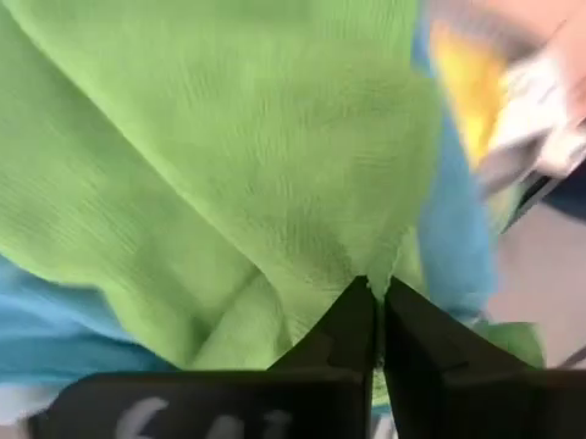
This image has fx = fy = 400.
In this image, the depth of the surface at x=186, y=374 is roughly 36 mm.
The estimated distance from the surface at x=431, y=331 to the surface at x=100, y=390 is 53 mm.
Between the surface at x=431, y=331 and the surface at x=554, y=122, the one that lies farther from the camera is the surface at x=554, y=122.
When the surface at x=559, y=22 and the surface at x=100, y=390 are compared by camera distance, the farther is the surface at x=559, y=22.
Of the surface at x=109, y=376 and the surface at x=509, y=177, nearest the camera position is the surface at x=109, y=376.
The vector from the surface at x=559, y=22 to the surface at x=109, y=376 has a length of 239 mm.
